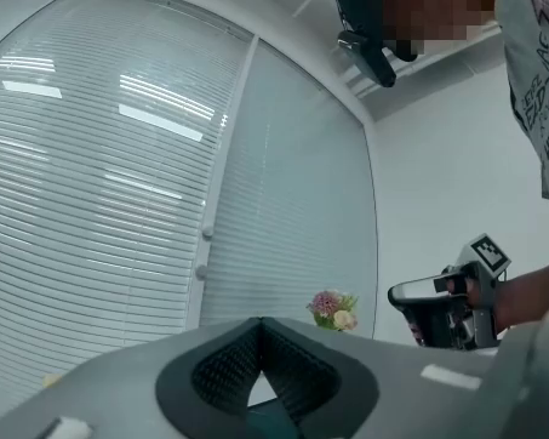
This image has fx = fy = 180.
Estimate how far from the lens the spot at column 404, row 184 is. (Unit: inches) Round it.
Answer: 52 in
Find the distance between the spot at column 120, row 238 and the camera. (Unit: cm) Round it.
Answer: 37 cm
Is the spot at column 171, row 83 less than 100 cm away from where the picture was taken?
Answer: yes
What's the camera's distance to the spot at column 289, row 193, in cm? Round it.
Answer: 74 cm
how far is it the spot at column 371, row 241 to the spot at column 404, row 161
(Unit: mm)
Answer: 845 mm
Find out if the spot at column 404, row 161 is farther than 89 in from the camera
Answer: no
